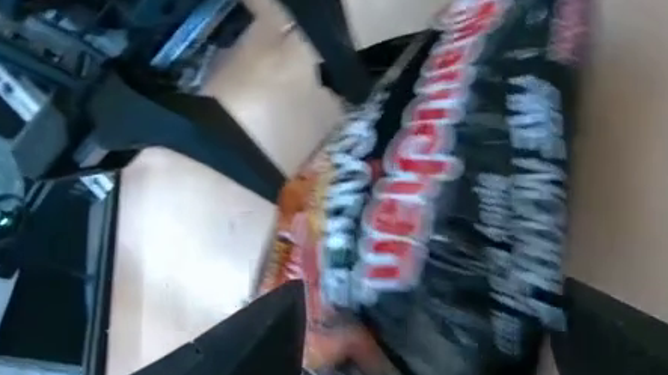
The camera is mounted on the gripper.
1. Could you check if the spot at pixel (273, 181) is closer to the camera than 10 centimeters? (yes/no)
No.
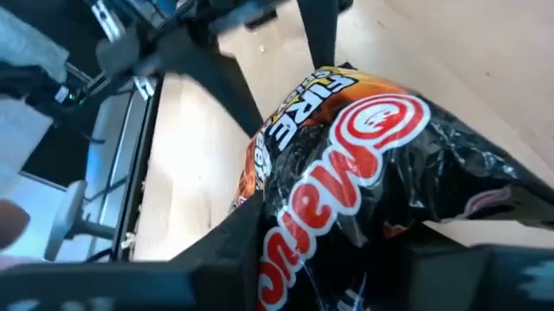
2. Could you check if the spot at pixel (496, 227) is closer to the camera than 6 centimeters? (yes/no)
No.
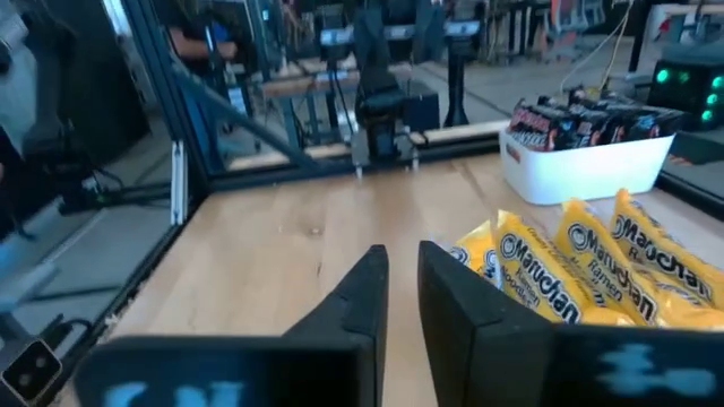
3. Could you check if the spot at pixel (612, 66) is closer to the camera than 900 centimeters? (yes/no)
Yes.
